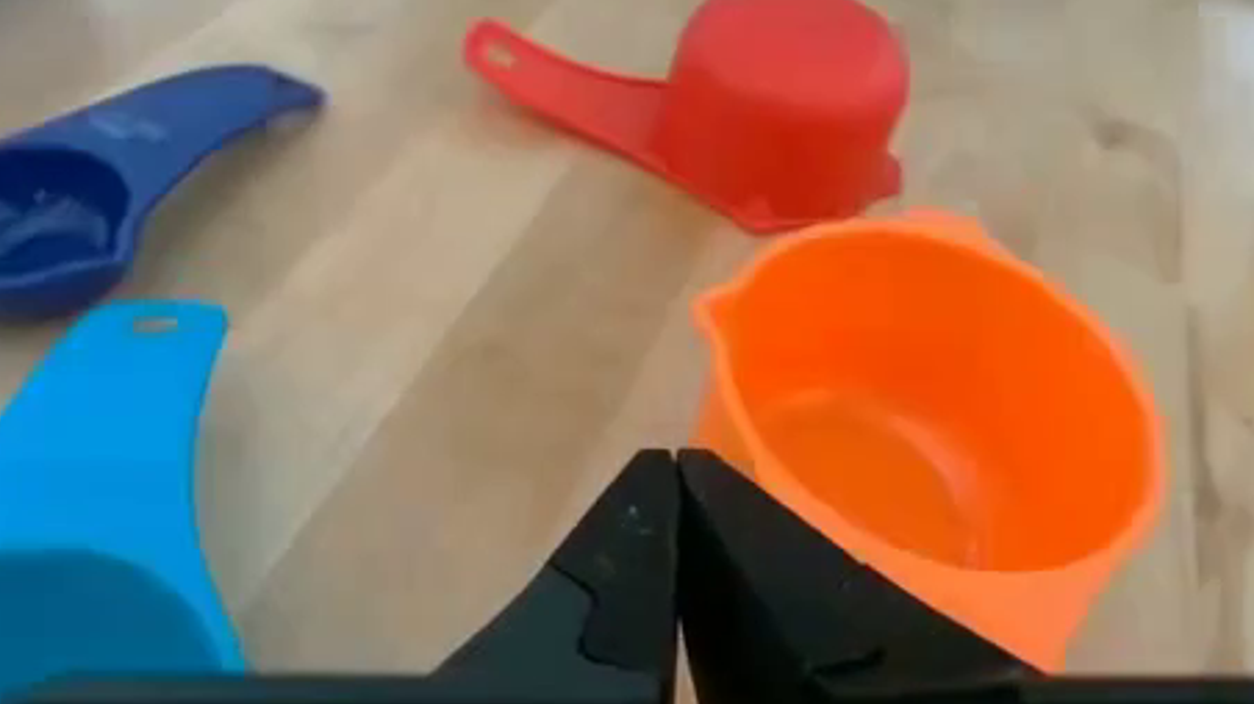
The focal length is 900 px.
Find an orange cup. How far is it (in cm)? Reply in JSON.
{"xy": [930, 408], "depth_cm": 22.0}
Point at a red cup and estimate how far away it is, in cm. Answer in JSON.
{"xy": [764, 126], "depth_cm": 25.7}
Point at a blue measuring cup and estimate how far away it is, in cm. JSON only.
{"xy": [43, 583], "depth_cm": 14.6}
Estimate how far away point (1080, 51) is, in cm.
37.0
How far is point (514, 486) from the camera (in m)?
0.204
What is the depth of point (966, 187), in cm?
29.9
